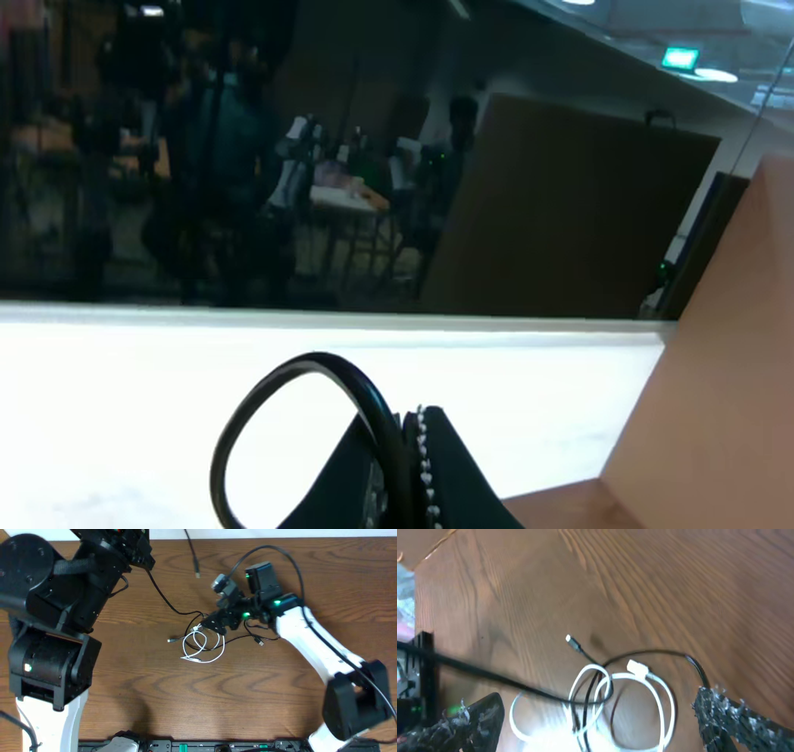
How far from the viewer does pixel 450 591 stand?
20.70 inches

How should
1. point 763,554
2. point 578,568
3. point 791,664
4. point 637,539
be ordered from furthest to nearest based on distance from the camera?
point 578,568 > point 637,539 > point 763,554 > point 791,664

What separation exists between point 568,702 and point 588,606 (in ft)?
0.50

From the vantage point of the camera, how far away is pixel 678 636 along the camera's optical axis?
9.98 inches

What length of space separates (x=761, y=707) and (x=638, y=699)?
0.401ft

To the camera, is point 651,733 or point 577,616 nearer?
point 651,733

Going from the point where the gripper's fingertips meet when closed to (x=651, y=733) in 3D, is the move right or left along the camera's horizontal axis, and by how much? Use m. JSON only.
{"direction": "right", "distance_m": 0.067}

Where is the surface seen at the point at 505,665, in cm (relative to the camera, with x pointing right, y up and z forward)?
(-15.5, -4.5, 35.4)

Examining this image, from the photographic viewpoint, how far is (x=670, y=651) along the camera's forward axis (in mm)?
251

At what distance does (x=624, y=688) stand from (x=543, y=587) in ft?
0.82

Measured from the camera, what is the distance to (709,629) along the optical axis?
9.53 inches

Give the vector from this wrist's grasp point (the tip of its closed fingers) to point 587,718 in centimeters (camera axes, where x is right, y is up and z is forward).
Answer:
(-0.8, -6.9, 16.7)

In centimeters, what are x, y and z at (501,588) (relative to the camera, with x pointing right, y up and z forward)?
(-20.4, 11.3, 44.1)

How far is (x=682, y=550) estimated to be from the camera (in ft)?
0.97

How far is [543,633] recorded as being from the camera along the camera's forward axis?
345 millimetres

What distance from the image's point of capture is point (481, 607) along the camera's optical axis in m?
0.45

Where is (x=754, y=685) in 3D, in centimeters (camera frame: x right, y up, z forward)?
(16.6, -4.7, 20.6)

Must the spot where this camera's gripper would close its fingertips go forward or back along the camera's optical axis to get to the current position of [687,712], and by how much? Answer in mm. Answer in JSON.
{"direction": "forward", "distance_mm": 125}

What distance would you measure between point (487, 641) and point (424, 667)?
0.15m

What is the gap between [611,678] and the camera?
0.27m

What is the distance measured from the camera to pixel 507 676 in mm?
342

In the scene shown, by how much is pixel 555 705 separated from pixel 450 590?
463 mm

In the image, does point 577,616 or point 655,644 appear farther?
point 577,616

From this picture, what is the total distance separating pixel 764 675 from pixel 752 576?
0.402 ft

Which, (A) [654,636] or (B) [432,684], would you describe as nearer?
(A) [654,636]

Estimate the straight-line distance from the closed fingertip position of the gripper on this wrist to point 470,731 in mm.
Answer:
50

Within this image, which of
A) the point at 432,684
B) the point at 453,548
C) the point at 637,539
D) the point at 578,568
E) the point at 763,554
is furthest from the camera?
the point at 453,548
